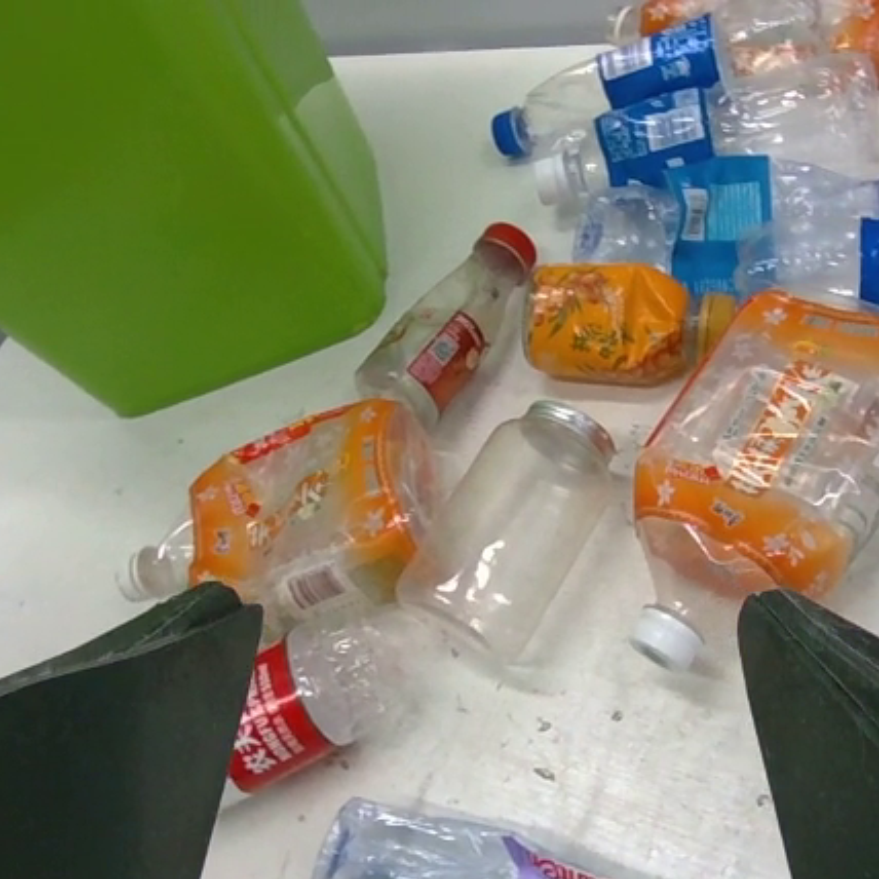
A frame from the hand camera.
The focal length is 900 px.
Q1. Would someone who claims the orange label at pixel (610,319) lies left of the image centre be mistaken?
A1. yes

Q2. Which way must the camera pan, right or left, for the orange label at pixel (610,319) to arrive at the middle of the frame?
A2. right

